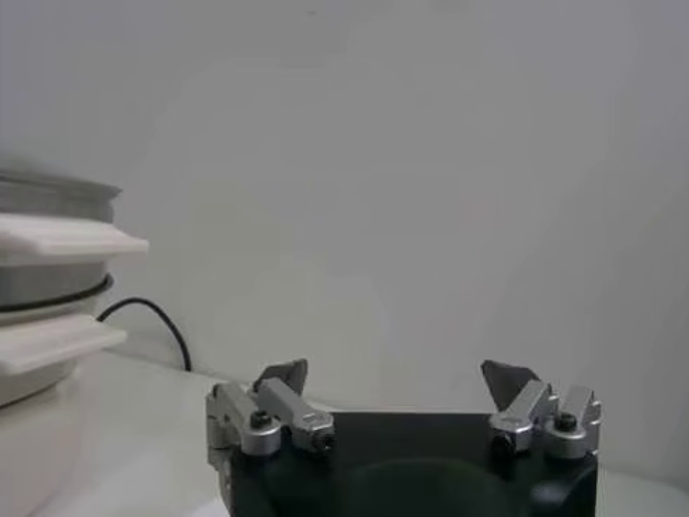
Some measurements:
The z-distance from the camera to the point at (455, 33) is 0.51 m.
The z-distance from the camera to the point at (108, 174) is 0.63 m.
The distance between the lens and the point at (678, 454) is 0.47 m.
